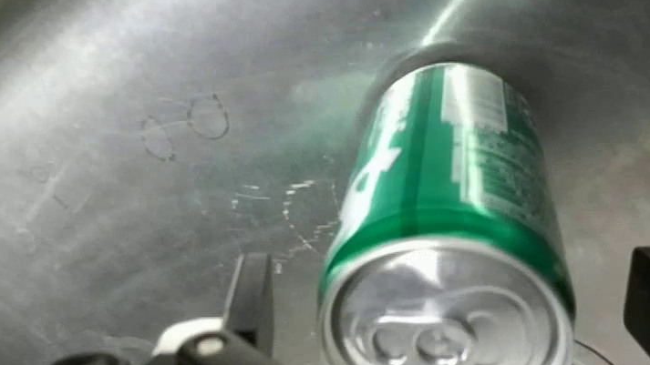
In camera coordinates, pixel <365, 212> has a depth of 15.0 centimeters.
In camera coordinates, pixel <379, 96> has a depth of 23.0 centimeters.
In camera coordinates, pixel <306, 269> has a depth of 27.0 centimeters.
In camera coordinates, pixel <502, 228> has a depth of 13.5 centimeters.
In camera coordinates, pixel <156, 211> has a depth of 26.8 centimeters.
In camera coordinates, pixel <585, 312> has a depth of 26.1 centimeters.
